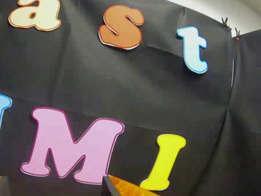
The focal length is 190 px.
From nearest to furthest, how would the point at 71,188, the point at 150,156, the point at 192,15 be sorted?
the point at 71,188 → the point at 150,156 → the point at 192,15

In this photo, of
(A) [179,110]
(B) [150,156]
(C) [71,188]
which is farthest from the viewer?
(A) [179,110]

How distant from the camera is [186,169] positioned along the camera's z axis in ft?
2.848

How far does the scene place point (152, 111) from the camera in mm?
827

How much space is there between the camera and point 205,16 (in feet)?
3.483

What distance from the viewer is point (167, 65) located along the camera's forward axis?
0.889m

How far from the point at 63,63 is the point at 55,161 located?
45.1cm

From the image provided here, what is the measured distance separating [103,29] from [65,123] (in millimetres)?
507

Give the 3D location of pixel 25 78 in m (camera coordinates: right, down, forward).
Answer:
(-0.407, -0.090, 0.666)

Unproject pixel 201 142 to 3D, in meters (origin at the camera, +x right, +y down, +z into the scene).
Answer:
(0.376, 0.242, 0.911)

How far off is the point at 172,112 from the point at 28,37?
2.407ft

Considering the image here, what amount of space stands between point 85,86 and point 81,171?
15.24 inches

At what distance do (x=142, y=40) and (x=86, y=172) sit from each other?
0.699m

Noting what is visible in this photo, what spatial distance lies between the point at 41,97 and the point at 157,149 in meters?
0.554

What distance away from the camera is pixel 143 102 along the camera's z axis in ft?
2.686

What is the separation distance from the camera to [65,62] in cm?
73.0

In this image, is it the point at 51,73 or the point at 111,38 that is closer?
the point at 51,73

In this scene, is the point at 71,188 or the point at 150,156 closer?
the point at 71,188

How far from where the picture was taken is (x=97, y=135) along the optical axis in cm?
73.0

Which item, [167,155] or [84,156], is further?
[167,155]

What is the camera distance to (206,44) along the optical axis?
3.320 feet

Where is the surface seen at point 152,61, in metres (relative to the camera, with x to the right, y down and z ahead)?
(0.106, -0.183, 0.864)

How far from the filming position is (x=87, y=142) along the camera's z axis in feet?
2.341
